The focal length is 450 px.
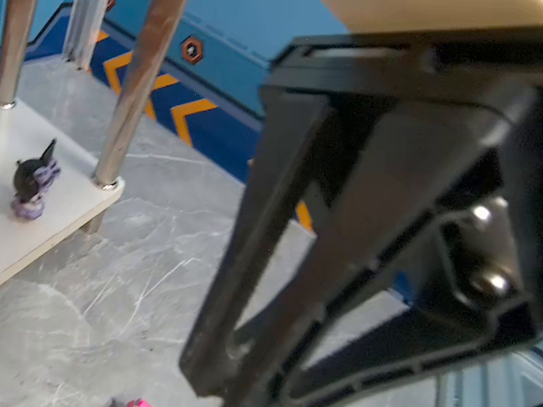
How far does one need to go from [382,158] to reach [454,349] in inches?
1.99

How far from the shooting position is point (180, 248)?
1.802 ft

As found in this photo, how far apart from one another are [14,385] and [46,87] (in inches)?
18.81

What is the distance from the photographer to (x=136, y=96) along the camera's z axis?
400mm

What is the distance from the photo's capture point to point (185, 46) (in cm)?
76.5

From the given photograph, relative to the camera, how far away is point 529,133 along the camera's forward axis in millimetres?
120

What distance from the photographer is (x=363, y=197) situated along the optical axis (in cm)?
11.6

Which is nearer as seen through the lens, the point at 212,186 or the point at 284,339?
the point at 284,339

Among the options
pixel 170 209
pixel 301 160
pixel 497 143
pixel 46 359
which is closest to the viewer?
pixel 497 143

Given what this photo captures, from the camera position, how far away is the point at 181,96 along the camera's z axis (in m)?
0.800

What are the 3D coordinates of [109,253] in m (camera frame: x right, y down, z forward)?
(-0.176, 0.053, 0.477)

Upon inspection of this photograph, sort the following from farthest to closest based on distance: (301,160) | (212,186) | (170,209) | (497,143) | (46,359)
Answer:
(212,186) → (170,209) → (46,359) → (301,160) → (497,143)

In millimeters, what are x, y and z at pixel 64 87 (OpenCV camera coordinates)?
(-332, -178, 677)

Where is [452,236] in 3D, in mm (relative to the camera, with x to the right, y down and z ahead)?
(40, 7, 131)

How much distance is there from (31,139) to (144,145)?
0.242 metres

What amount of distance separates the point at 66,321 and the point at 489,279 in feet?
1.174

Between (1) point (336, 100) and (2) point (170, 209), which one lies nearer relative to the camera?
(1) point (336, 100)

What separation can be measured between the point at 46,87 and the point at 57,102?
0.136 ft

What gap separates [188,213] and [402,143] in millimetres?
510

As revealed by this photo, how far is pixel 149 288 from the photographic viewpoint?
1.560 feet

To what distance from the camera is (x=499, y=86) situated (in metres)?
0.117

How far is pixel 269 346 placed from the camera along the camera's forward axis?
4.44 inches

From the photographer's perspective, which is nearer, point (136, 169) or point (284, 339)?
point (284, 339)
